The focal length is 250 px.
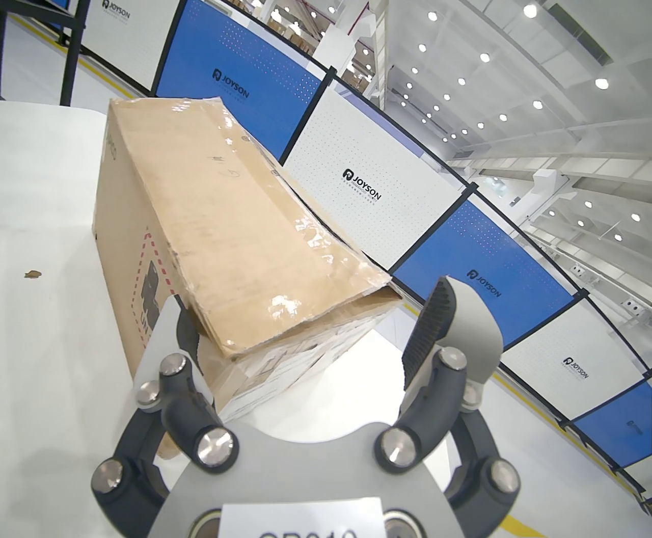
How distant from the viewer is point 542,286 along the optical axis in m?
2.161

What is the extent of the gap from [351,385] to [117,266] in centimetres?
34.2

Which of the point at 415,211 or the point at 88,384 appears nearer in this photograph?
the point at 88,384

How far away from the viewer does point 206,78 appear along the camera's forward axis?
2.057m

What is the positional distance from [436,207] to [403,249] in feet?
1.611

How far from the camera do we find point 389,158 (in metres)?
2.104

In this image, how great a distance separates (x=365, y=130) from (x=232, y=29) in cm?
134.6

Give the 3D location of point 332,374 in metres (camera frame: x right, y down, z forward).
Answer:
(0.017, 0.160, 0.381)

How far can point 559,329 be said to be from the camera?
7.453ft

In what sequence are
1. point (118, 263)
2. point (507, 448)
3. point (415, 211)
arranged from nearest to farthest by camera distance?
point (118, 263) < point (507, 448) < point (415, 211)

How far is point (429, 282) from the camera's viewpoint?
2.463 m

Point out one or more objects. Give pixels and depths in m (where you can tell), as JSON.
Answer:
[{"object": "box", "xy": [214, 213], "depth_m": 0.200}, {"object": "crumb", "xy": [32, 274]}]

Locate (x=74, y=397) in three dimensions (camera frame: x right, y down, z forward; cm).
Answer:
(-20.7, 10.5, 19.4)

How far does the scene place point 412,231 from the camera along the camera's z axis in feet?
7.569

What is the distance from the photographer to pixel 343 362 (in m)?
0.412

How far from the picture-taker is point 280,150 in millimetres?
2240

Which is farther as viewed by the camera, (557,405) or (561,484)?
(557,405)

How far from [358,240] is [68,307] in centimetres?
237.1
